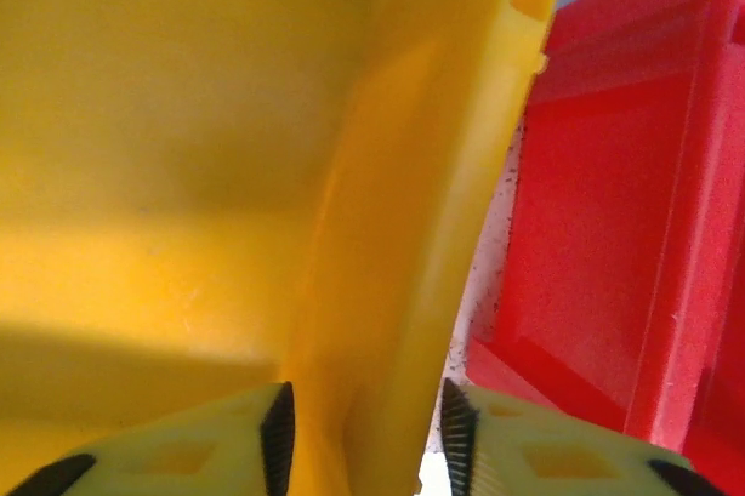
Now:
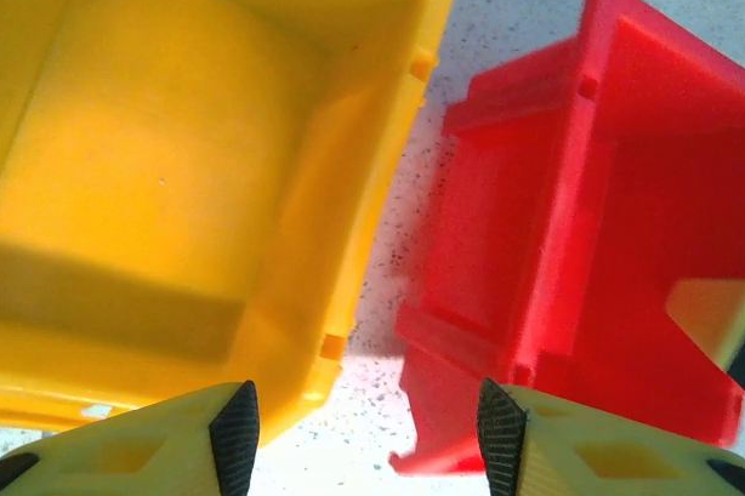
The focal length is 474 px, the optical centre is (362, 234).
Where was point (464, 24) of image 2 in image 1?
out of view
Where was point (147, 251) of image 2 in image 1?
[70, 335]
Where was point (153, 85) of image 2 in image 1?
[36, 94]
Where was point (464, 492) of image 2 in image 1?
out of view
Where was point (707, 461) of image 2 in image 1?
on the gripper
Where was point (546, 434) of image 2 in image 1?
on the gripper
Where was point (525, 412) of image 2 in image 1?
on the gripper
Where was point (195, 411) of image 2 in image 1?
on the gripper
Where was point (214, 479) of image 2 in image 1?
on the gripper
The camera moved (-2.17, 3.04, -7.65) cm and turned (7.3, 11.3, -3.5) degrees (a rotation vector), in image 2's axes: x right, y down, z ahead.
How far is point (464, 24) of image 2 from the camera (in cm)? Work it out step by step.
Same point in image 1: out of view, so can't triangulate
Depth by eye ≈ 24.6 cm
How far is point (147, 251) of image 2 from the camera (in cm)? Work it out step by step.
Same point in image 1: (70, 335)
Lens distortion: small
Corrected for the turn = (70, 335) rotated by (-7.3, -11.3, 3.5) degrees = (-104, 398)
Shift in x = -104 - 147 = -251 px
Pixels from centre = -104 - 362 = -466 px
Depth = (focal length · move right - pixels from centre · move ahead) / shift = (474 · (-2.17) - (-466) · (-7.65)) / (-251) = (-1028.58 - 3564.9) / (-251) = -4593.48 / (-251) = 18.3 cm
